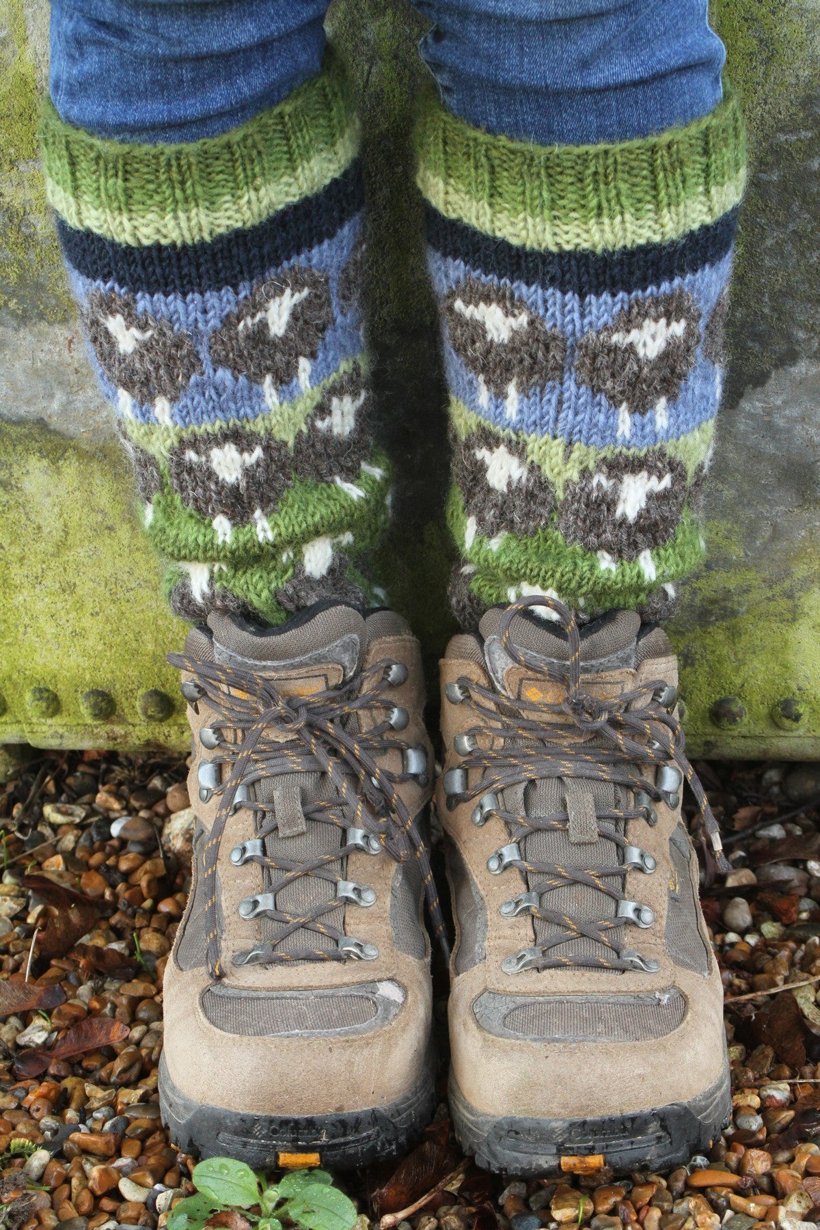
- Can I get the width of the wool sock at (234, 344)?
- About 10.1 cm across.
- how far is it the brown suede hiking boot at (575, 898) to the boot tongue at (564, 791)
- Roughly 4.4 cm.
- Please report the distance between the lens and the brown suede hiking boot at (575, 898).
- That's 67.7 cm.
- Before the grasp: does the brown suede hiking boot at (575, 898) fit within a 7 cm grip aperture? Yes or no?
- No.
